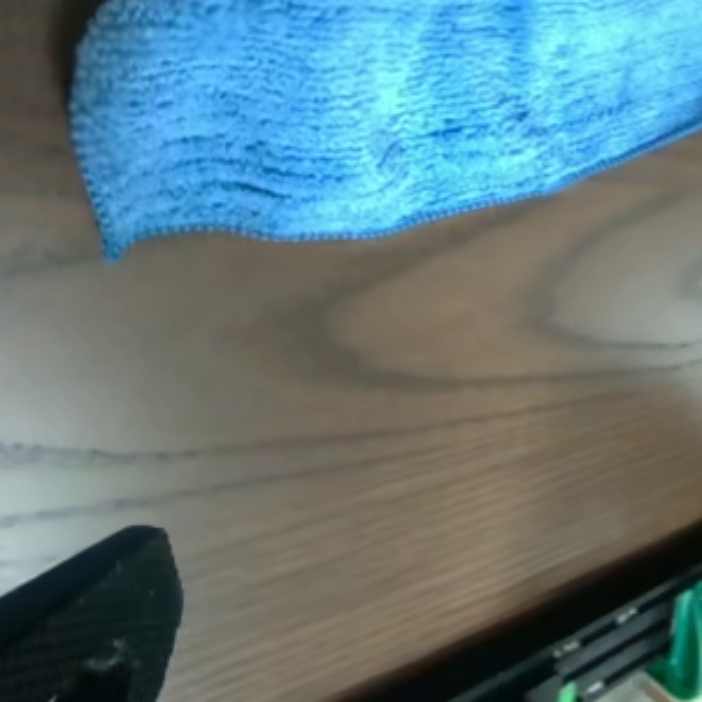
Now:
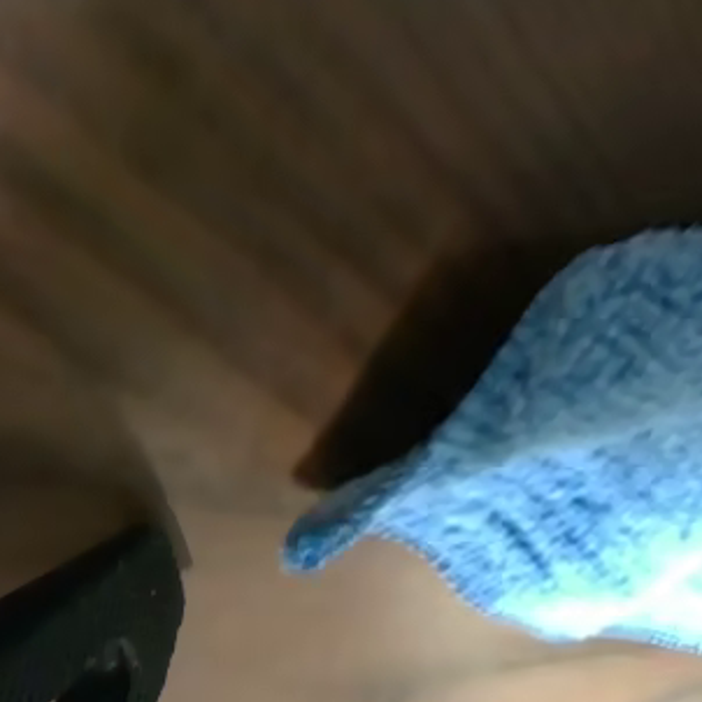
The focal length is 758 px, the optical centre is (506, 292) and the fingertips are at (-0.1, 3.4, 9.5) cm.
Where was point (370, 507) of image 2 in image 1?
[111, 213]
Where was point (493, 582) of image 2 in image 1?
[265, 219]
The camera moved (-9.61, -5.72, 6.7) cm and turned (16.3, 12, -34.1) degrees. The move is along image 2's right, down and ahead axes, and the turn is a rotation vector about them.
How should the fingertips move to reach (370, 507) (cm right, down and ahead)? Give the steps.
In image 1: (111, 213)
Lens distortion: small
Corrected for the turn = (111, 213) rotated by (-16.3, -12, 34.1) degrees = (-25, 142)
Parallax in x = -25 - 370 = -395 px
Pixels from centre = -25 - 506 = -531 px
Depth = (focal length × move right - pixels from centre × move ahead) / parallax = (758 × (-9.61) - (-531) × 6.7) / (-395) = (-7284.38 - (-3557.7)) / (-395) = -3726.68 / (-395) = 9.4 cm
Right of the camera = (x - centre x) × depth / focal length = (370 - 506) × 9.4 / 758 = -1.7 cm
Down from the camera = (y - centre y) × depth / focal length = (507 - 292) × 9.4 / 758 = 2.7 cm
Offset = (right, down, depth) - fingertips = (-1.7, 2.7, 9.4) - (-0.1, 3.4, 9.5) = (-1.6, -0.7, -0.1) cm
Would closing now pinch that exact spot? yes
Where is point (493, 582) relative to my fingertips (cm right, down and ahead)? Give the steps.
In image 1: (265, 219)
Lens distortion: small
Corrected for the turn = (265, 219) rotated by (-16.3, -12, 34.1) degrees = (116, 246)
Parallax in x = 116 - 493 = -377 px
Pixels from centre = 116 - 506 = -390 px
Depth = (focal length × move right - pixels from centre × move ahead) / parallax = (758 × (-9.61) - (-390) × 6.7) / (-377) = (-7284.38 - (-2613)) / (-377) = -4671.38 / (-377) = 12.4 cm
Right of the camera = (x - centre x) × depth / focal length = (493 - 506) × 12.4 / 758 = -0.2 cm
Down from the camera = (y - centre y) × depth / focal length = (582 - 292) × 12.4 / 758 = 4.7 cm
Offset = (right, down, depth) - fingertips = (-0.2, 4.7, 12.4) - (-0.1, 3.4, 9.5) = (-0.1, 1.3, 2.9) cm
Would closing now pinch that exact spot? no
